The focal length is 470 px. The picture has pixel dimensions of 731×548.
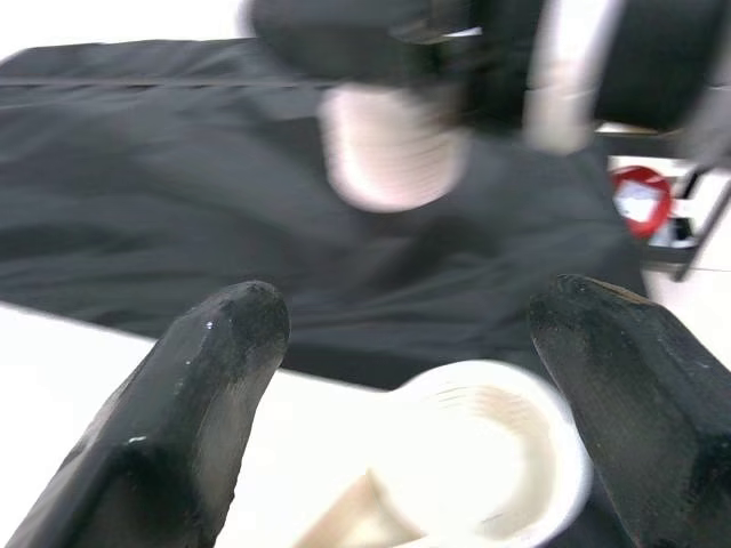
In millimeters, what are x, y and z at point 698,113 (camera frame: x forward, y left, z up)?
(106, -75, 37)

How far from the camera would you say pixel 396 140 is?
15.9 cm

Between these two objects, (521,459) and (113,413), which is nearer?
(113,413)

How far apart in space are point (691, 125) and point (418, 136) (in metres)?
0.076

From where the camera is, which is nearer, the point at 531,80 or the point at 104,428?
the point at 104,428

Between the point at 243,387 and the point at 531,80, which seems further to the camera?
the point at 531,80

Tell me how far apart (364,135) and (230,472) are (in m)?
0.124

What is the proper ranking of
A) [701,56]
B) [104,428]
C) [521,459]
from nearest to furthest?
1. [104,428]
2. [701,56]
3. [521,459]

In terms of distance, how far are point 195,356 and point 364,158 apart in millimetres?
126

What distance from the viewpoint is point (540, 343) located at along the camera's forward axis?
9.7 centimetres

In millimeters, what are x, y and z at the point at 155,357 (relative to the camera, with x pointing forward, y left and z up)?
(66, 31, -12)

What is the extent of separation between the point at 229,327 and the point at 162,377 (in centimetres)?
1.4

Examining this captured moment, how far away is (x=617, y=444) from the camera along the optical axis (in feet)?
0.231

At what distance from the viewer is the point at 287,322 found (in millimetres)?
103

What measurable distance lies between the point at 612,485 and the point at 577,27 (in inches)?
3.59

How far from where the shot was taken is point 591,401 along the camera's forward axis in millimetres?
78

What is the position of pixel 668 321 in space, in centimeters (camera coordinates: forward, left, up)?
(6.9, -4.5, -0.7)

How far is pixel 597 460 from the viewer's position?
0.076 metres

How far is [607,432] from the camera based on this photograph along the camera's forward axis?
0.073m

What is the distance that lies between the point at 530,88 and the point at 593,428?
0.079m

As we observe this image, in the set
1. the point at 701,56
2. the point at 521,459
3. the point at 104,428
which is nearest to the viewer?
the point at 104,428

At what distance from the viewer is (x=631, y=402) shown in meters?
0.067

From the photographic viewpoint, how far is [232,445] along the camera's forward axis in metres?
0.071
